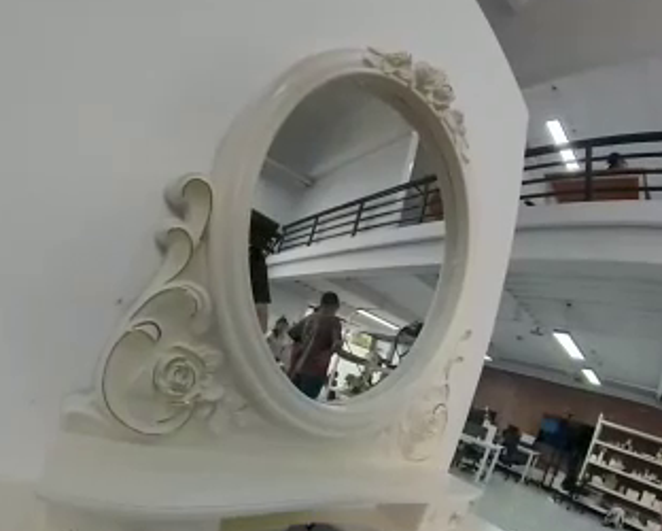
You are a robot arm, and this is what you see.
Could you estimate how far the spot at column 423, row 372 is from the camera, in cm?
Estimated at 58.9 cm.

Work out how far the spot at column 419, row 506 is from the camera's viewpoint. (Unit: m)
Depth: 0.451 m.

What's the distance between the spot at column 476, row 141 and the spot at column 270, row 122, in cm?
Looks like 56.2 cm.

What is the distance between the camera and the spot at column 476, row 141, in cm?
That's 77.7 cm.

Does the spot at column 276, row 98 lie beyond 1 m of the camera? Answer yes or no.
no

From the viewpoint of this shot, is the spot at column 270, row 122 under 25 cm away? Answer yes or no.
no

